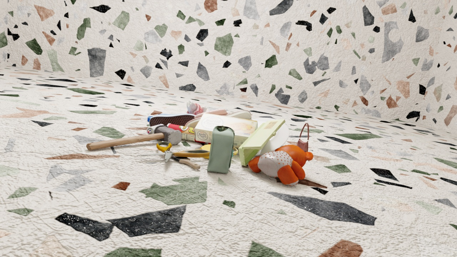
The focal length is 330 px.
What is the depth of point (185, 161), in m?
0.966
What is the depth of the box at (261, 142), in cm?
105.6
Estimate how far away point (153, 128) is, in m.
1.255
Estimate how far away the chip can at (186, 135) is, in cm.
123.1
